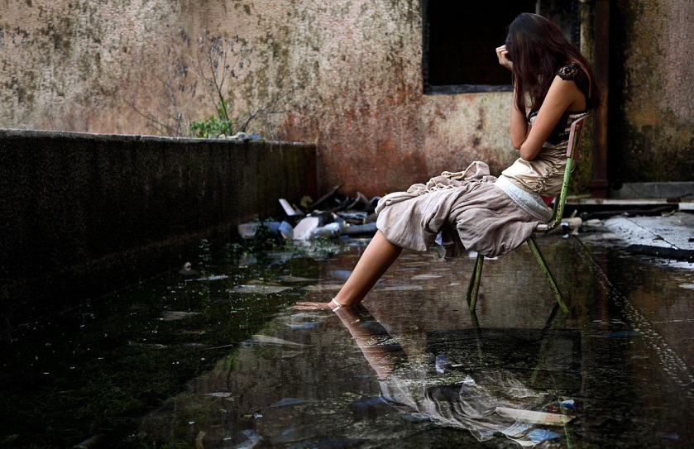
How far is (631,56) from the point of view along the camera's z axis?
28.4 feet

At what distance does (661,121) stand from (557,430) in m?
7.44

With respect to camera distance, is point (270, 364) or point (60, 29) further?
point (60, 29)

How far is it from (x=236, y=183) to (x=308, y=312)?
3.24 meters

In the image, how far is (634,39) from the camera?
863 centimetres

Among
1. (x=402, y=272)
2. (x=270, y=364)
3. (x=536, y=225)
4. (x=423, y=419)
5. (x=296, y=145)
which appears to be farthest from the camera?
(x=296, y=145)

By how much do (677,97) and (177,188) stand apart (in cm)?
604

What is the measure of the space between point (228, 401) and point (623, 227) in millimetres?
5532

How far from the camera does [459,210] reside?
360 centimetres

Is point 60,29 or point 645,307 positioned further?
point 60,29

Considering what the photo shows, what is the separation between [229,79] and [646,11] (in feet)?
16.8

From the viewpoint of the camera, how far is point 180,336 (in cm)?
346

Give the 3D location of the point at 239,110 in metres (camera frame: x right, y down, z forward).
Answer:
(-1.38, -1.46, 9.42)

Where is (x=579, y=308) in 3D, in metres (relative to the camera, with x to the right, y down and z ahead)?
(1.20, 0.43, 3.80)

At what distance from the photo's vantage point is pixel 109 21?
952 centimetres

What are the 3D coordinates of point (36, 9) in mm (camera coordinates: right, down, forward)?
(-4035, -2797, 9562)

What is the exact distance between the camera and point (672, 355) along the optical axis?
2.86 m

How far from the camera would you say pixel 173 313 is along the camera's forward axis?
3.96 m

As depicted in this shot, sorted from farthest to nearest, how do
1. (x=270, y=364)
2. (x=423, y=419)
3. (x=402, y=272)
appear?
(x=402, y=272) → (x=270, y=364) → (x=423, y=419)

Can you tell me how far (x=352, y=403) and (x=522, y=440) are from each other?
0.59 m

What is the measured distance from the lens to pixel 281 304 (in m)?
4.16

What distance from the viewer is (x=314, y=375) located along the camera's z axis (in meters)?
2.76
